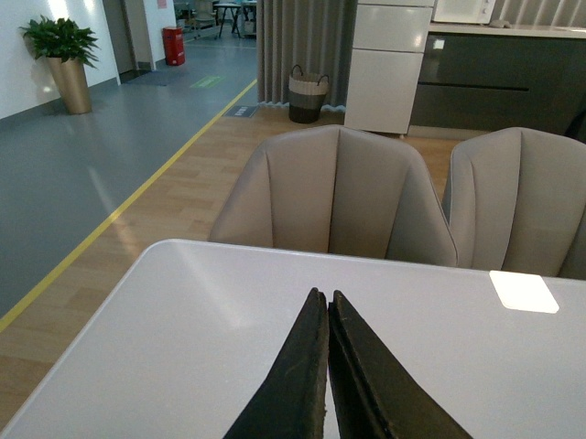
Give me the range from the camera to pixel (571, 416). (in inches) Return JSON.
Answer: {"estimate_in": 17}
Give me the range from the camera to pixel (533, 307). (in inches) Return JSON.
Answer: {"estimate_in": 23}
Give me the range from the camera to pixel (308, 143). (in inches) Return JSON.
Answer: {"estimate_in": 28}
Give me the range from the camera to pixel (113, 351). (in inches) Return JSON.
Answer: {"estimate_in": 20}
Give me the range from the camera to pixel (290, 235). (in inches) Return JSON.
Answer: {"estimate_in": 30}
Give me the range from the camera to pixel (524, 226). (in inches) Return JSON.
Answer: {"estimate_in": 29}
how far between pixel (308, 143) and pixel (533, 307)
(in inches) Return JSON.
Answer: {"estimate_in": 19}
